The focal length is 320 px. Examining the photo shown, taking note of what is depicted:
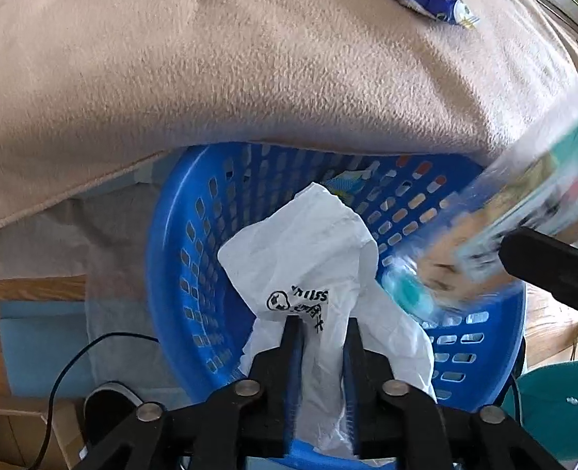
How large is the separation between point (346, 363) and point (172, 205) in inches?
4.80

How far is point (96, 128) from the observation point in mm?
117

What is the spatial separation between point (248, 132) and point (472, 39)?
174mm

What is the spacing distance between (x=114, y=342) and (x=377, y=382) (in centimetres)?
40.5

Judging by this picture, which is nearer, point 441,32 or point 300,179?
point 441,32

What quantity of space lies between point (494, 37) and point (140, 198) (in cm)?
45.2

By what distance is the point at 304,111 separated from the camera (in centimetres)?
13.2

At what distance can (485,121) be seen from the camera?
0.15 metres

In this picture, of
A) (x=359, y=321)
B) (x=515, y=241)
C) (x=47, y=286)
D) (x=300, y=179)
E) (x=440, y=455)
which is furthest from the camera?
(x=47, y=286)

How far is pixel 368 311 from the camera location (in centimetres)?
11.3

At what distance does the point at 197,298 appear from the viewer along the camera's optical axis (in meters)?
0.23

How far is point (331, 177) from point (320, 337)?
0.21 m

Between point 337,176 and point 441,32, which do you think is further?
point 337,176

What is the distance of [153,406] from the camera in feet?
0.22

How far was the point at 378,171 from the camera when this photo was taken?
0.28 meters

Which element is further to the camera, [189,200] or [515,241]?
[189,200]

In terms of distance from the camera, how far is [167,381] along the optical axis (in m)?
0.37

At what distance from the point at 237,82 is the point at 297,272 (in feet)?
0.27

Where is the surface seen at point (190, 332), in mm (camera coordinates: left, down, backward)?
(57, 55, -171)

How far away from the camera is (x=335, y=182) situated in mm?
295

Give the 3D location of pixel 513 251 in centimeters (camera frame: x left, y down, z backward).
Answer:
(-7.5, 0.5, -8.8)

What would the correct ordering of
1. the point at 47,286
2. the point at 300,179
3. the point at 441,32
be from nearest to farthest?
the point at 441,32 < the point at 300,179 < the point at 47,286

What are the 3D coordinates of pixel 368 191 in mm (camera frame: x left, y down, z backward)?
(-80, -45, -314)
